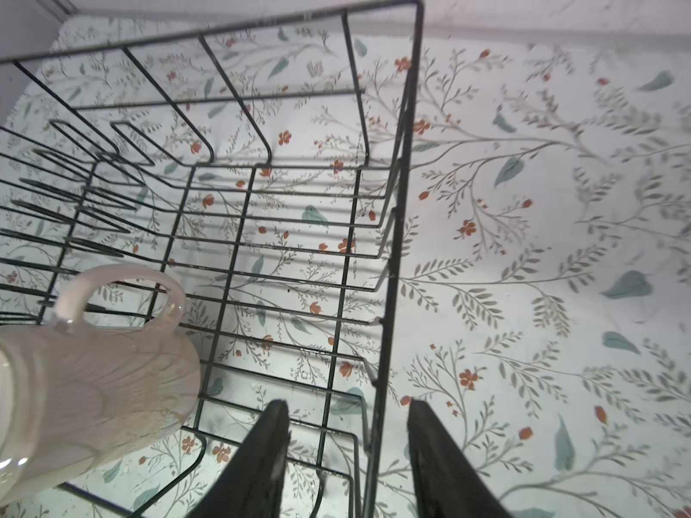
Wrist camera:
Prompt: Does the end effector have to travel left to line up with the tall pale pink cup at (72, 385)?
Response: Yes.

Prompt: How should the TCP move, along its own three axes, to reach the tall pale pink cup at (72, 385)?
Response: Left: 14.8 cm / down: 4.3 cm / forward: 4.9 cm.

